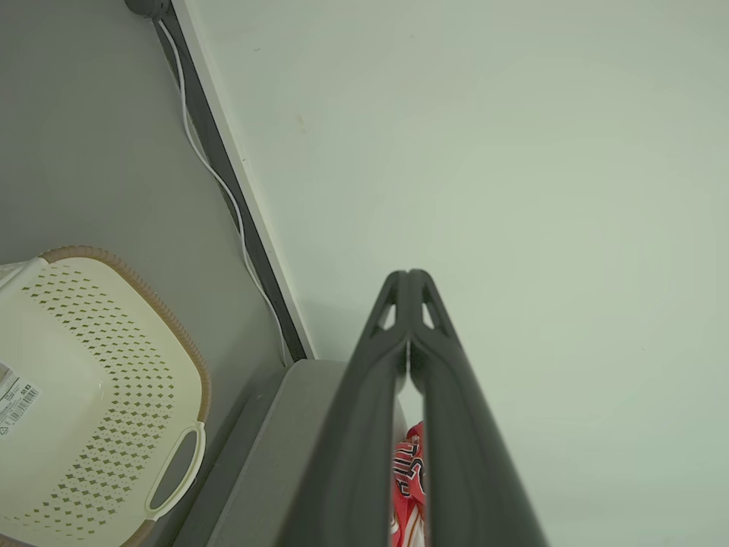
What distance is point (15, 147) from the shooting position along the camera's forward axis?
37.6 centimetres

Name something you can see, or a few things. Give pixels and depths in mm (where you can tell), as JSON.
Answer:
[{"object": "seat", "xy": [273, 441], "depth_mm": 595}, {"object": "clothing", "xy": [409, 475]}, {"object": "basket", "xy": [99, 343], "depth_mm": 439}]

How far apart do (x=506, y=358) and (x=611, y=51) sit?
605mm

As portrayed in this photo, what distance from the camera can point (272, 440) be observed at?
59.8cm

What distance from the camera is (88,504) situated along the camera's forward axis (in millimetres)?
389

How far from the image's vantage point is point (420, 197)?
61.3 centimetres

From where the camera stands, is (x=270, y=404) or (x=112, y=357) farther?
(x=270, y=404)

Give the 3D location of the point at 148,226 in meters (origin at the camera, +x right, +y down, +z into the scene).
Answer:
(-0.300, -0.065, 0.533)

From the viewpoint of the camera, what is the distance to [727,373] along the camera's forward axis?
0.671 m

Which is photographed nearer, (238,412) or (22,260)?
(22,260)

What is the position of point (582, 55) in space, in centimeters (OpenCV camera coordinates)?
(27.0, -27.1, 42.6)

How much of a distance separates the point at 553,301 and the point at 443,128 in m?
0.388

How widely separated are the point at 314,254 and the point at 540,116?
46.1 cm

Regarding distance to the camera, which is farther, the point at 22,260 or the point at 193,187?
the point at 193,187

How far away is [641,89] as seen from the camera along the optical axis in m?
0.426

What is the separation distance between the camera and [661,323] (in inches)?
25.37

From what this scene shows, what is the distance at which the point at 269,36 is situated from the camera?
50.2cm

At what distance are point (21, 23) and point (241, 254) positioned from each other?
44.2 centimetres
